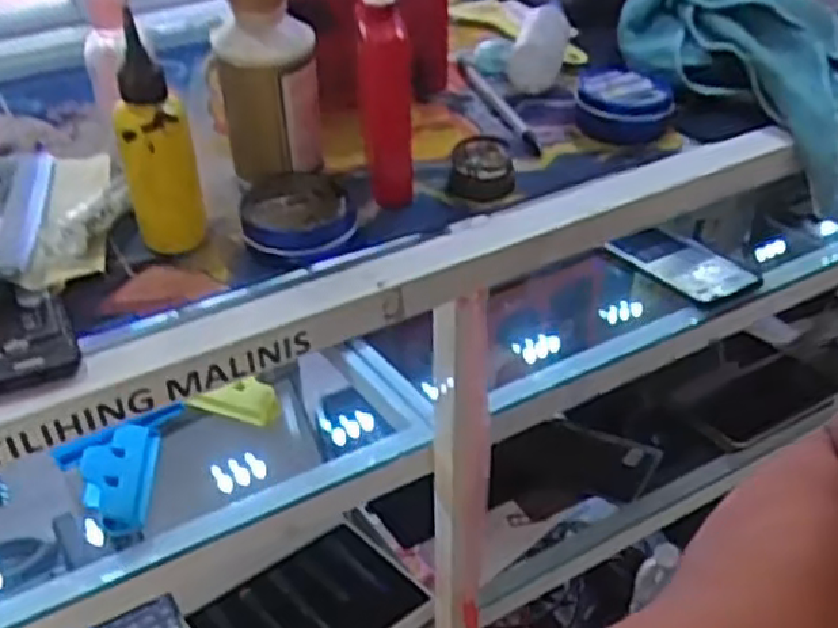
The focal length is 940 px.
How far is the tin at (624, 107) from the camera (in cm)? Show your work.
Edges: (575, 106), (675, 106)
Real span ~ 6.7 cm
Span in the image = 675 - 575 = 100 px
Distance = focal length * real span / span in the image = 940 * 6.7 / 100 = 63.0 cm
